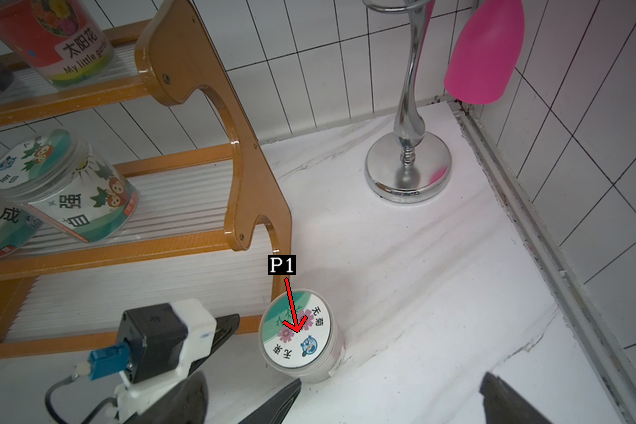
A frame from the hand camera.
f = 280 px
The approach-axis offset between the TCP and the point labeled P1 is 16 cm.
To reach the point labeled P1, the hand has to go left.
